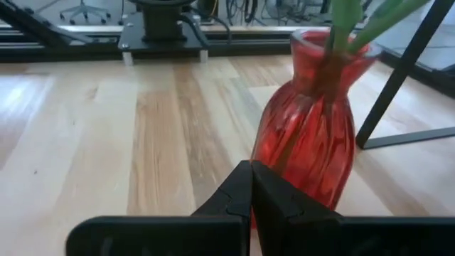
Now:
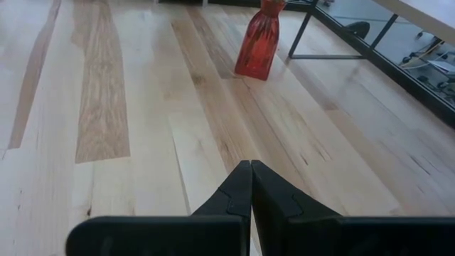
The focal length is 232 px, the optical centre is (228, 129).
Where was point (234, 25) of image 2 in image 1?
[247, 90]
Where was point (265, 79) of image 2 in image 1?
hidden
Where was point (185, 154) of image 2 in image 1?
out of view
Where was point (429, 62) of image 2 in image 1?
out of view
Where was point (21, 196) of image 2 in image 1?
out of view
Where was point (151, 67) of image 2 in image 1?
[30, 232]
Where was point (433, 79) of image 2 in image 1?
out of view
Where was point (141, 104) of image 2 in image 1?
out of view
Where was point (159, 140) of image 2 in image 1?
out of view
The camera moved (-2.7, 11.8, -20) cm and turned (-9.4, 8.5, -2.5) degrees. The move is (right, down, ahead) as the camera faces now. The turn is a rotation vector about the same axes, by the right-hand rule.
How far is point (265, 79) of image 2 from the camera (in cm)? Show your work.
In image 1: hidden, so can't triangulate
Depth ≈ 35.8 cm
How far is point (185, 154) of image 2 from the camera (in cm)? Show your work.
In image 1: out of view, so can't triangulate
Depth ≈ 23.5 cm
